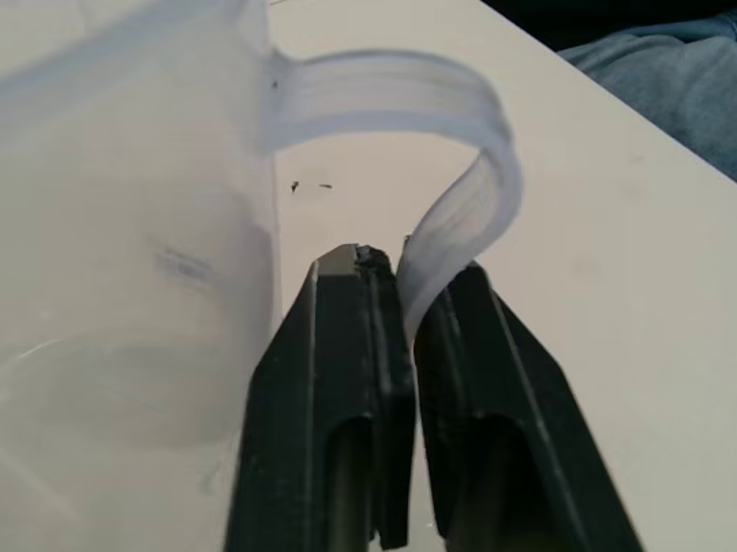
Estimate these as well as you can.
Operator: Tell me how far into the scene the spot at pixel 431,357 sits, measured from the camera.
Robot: 2.5 inches.
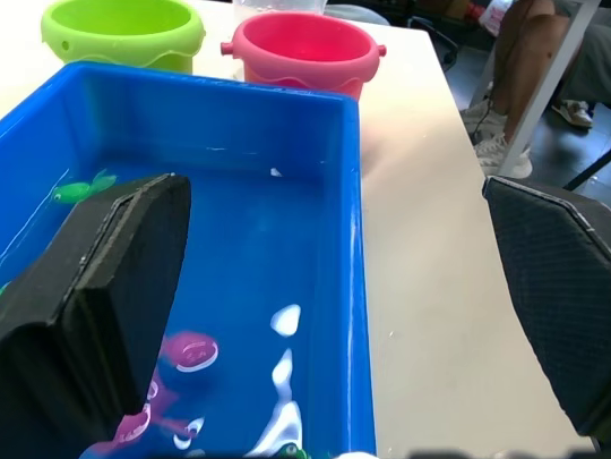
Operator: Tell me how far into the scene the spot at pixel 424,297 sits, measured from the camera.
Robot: 10.8 inches.
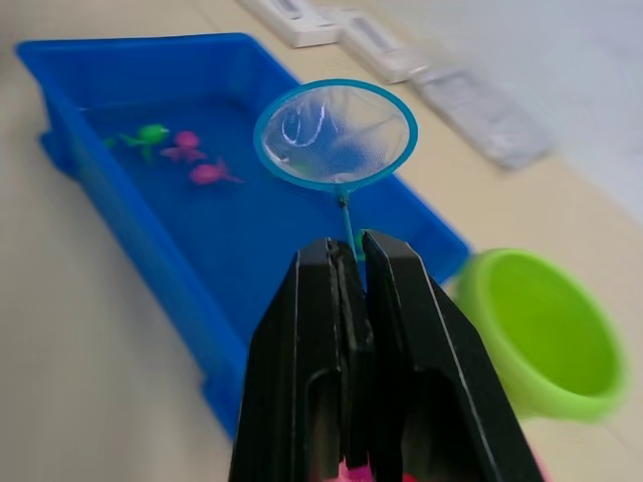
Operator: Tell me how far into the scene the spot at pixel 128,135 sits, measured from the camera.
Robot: 12.5 inches.
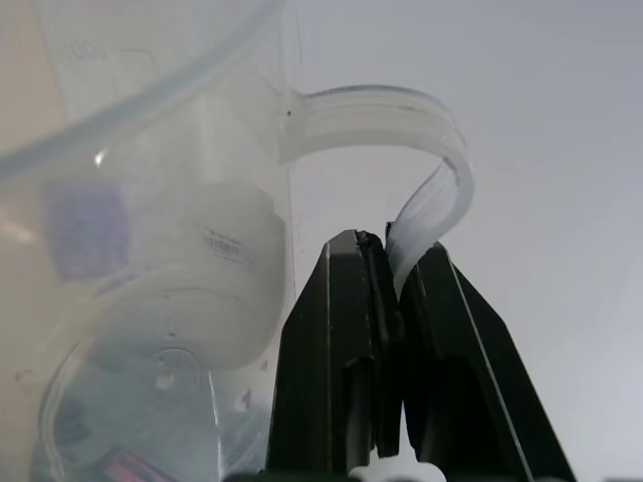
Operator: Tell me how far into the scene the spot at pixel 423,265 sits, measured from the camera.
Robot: 2.7 inches.
